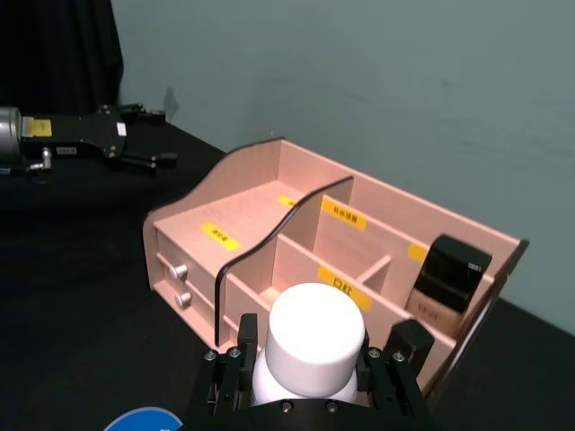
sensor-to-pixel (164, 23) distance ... 30 in
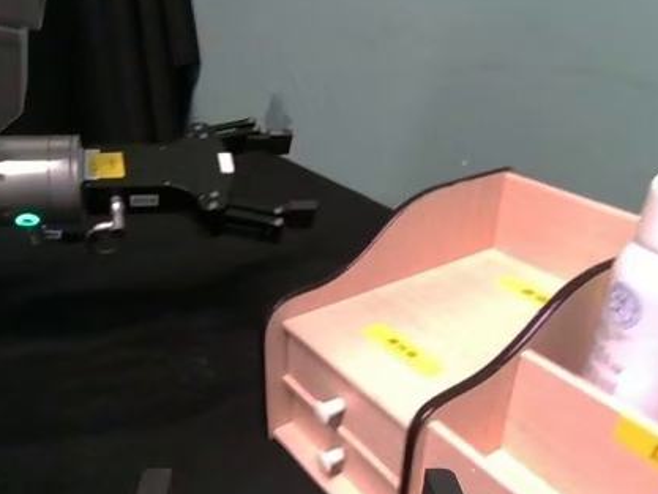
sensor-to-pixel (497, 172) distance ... 16 in
